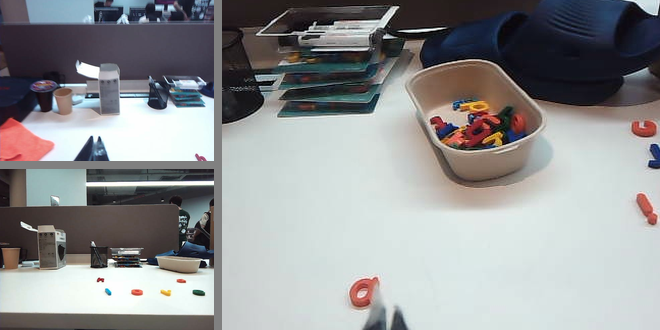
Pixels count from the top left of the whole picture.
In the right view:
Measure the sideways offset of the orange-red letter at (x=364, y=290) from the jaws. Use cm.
Left: 4.7cm
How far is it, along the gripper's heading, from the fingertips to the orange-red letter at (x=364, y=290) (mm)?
Approximately 184mm
